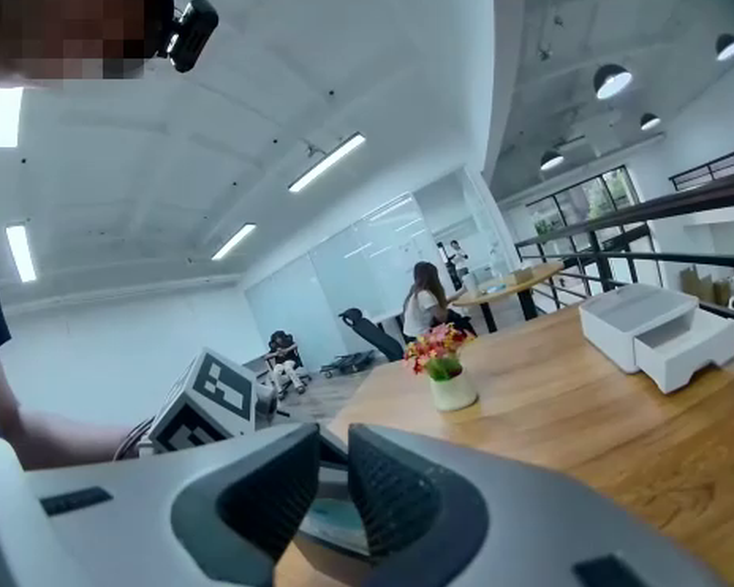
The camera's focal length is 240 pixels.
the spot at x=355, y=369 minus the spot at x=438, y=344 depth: 3.13 metres
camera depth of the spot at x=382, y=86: 2.51 metres
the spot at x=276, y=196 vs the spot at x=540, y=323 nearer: The spot at x=540, y=323
